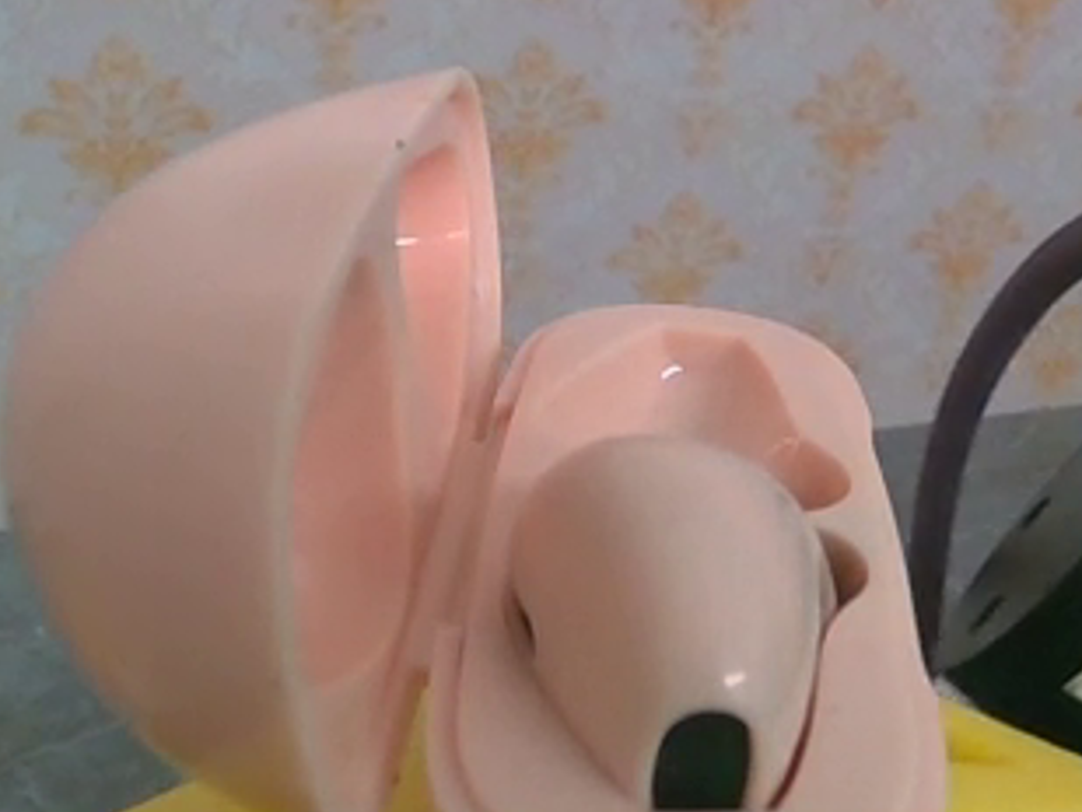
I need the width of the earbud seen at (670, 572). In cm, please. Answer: The earbud seen at (670, 572): about 1.4 cm.
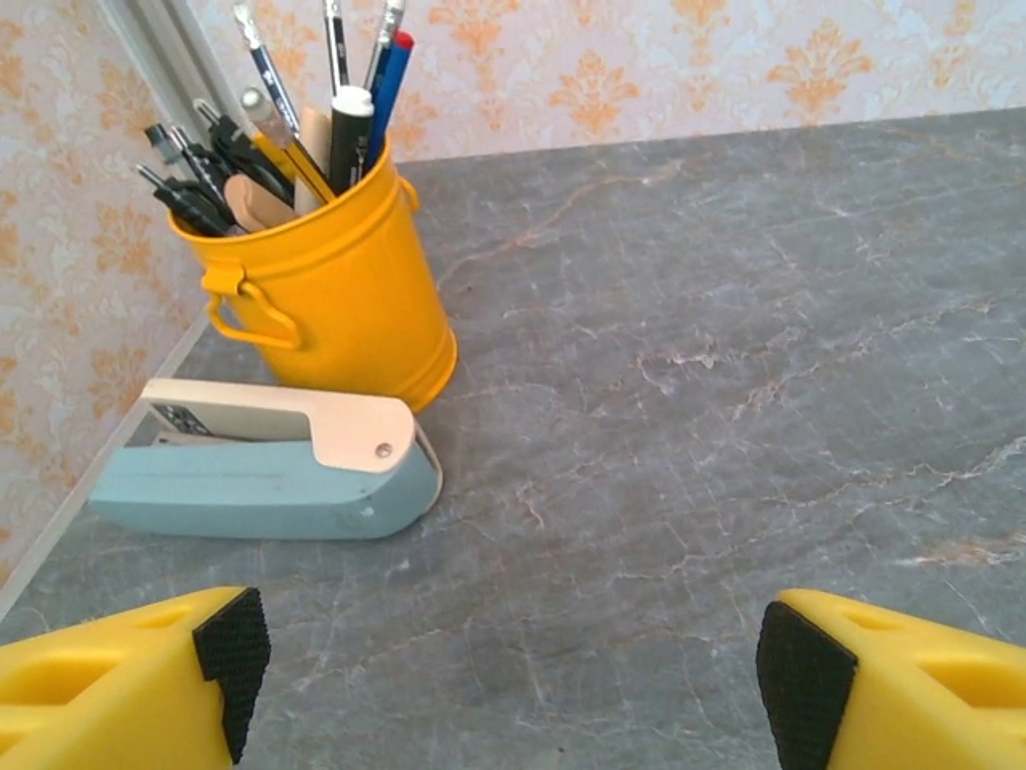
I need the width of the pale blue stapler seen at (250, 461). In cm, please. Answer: The pale blue stapler seen at (250, 461): about 6.4 cm.
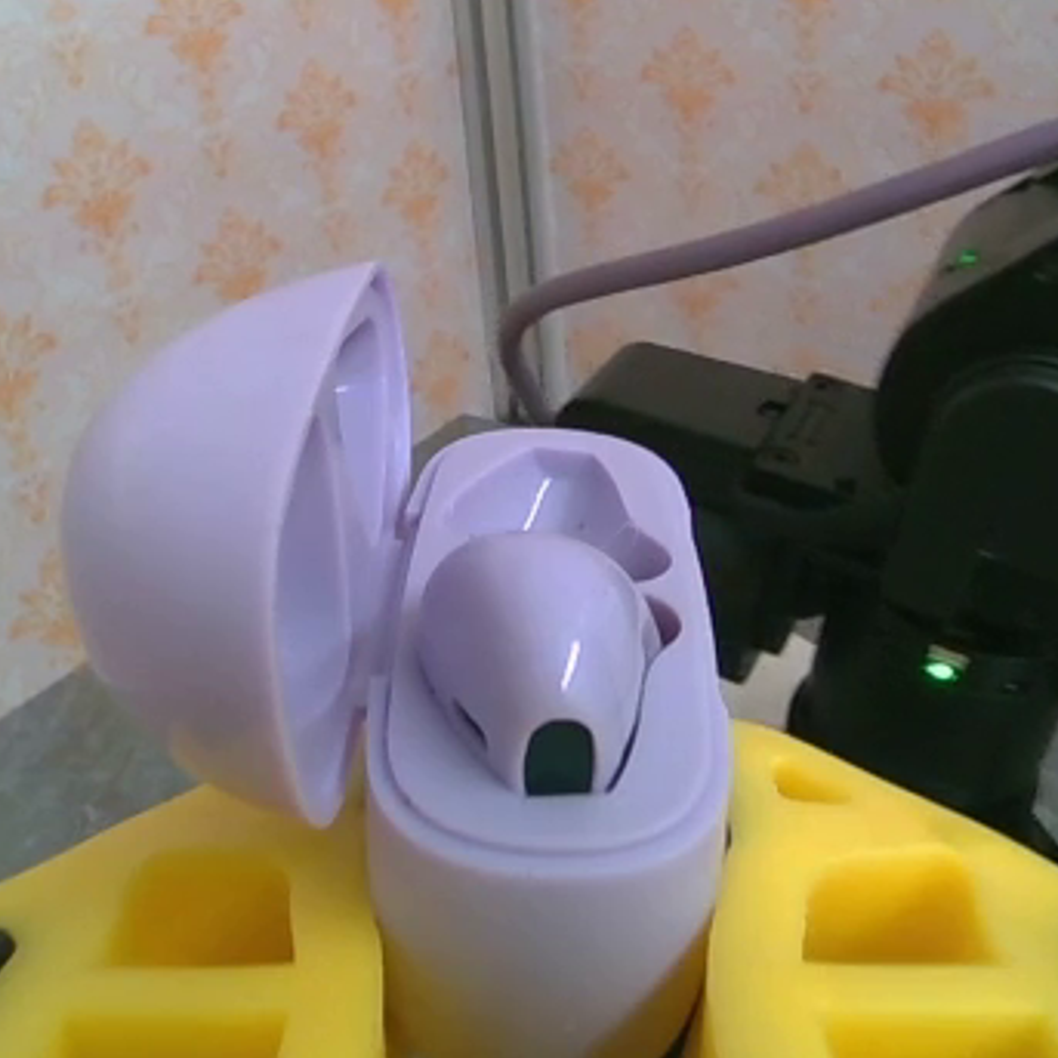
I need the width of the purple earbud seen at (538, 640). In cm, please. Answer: The purple earbud seen at (538, 640): about 1.3 cm.
